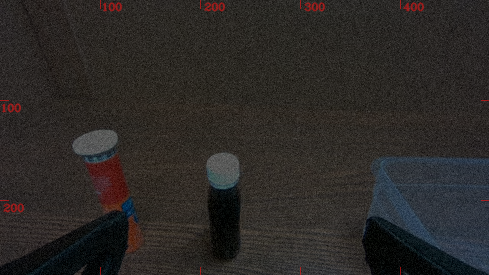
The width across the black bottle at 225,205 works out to 29 mm.
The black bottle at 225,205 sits 220 mm from the camera.
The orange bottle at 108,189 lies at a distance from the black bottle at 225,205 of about 105 mm.
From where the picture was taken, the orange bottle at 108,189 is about 219 mm away.
